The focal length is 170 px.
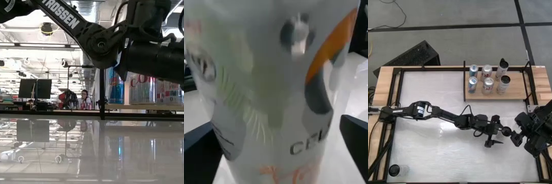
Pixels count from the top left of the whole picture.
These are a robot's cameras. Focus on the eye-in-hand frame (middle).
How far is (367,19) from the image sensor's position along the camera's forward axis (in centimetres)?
31.2

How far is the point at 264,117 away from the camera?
0.061 m

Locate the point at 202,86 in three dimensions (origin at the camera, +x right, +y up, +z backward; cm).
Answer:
(-2.7, 0.2, -6.1)

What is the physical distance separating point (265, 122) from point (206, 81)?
0.026 meters

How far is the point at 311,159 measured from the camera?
8.3cm

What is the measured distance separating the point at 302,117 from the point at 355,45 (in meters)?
0.333

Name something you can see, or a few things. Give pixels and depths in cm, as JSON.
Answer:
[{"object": "white can", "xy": [268, 81], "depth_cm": 5.3}]

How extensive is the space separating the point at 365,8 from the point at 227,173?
34.0 cm

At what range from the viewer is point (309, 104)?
0.207 feet

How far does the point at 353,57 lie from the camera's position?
1.078 ft

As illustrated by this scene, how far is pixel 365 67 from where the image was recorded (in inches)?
11.69

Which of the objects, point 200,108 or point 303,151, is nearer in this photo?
point 303,151

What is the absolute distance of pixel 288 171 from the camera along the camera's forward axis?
0.268 feet

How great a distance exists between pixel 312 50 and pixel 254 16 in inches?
0.80

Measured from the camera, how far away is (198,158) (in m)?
0.069

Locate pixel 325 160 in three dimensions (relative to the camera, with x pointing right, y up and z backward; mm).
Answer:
(47, -66, -159)

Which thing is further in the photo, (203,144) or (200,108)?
(200,108)

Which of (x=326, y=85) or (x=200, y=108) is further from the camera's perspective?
(x=200, y=108)
